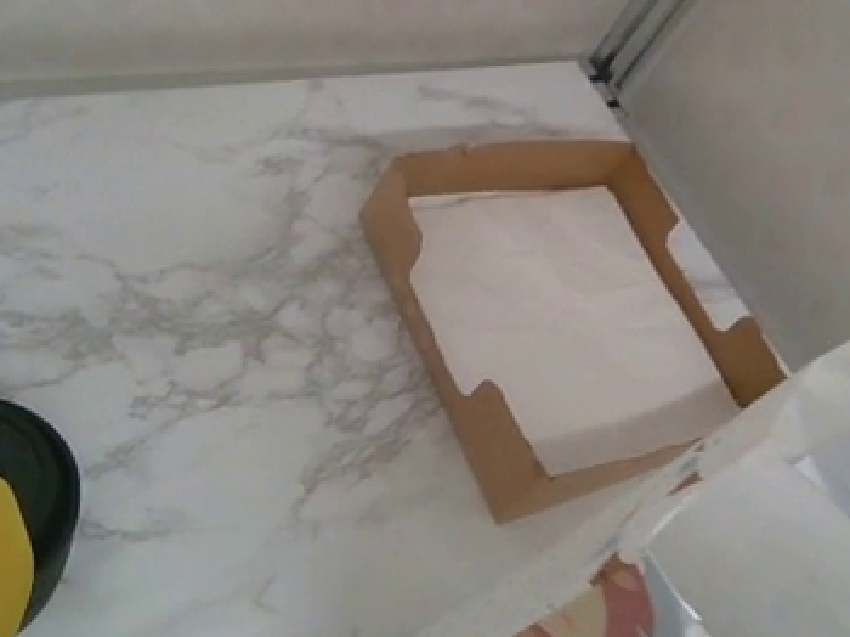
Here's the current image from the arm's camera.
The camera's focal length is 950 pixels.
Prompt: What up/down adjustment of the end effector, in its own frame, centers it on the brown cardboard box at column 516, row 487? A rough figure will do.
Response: 28cm down.

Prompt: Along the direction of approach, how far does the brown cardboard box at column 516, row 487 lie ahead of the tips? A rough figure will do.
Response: 29cm.

